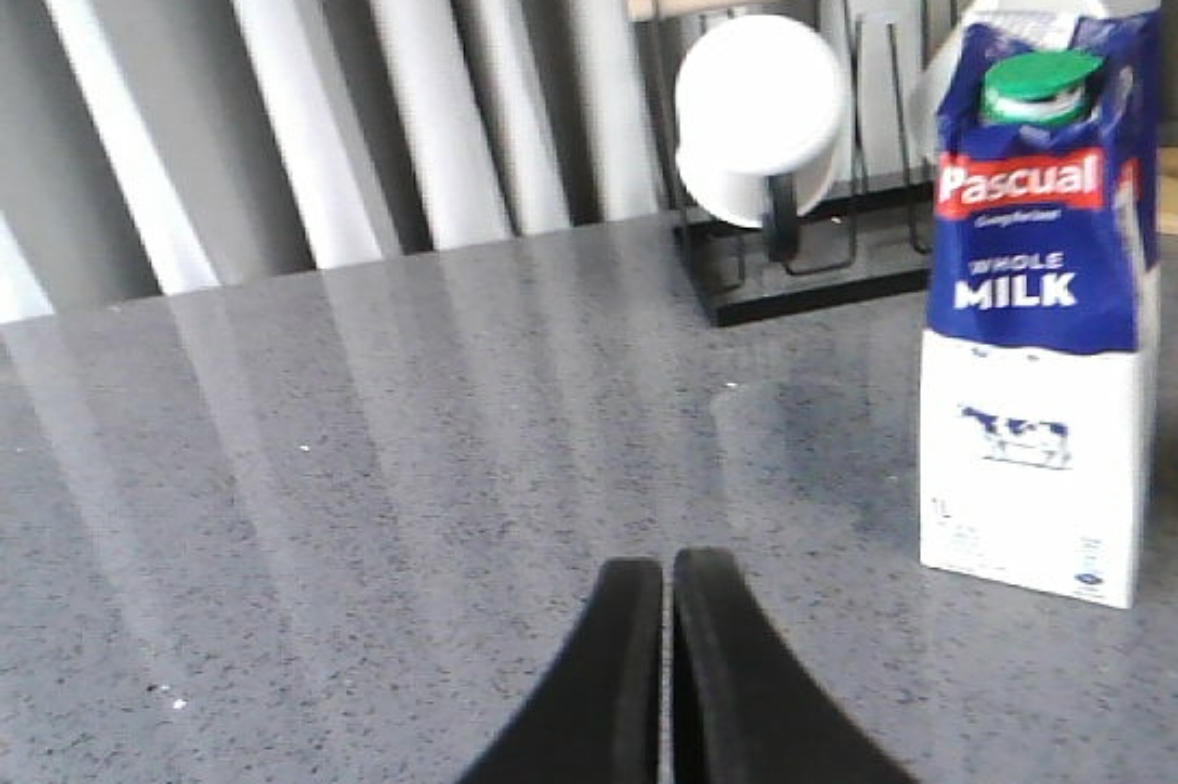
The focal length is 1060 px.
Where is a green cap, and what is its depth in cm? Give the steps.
Location: (1036, 87)
Opposite edges: (984, 87), (1083, 87)
Apparent size = 1083 - 984 = 99 px
True size ≈ 2.9 cm
Depth = focal length × true size / apparent size = 1060 × 2.9 / 99 = 31.1 cm
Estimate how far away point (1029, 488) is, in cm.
38.3
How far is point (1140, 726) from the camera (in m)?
0.348
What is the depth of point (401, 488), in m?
0.514
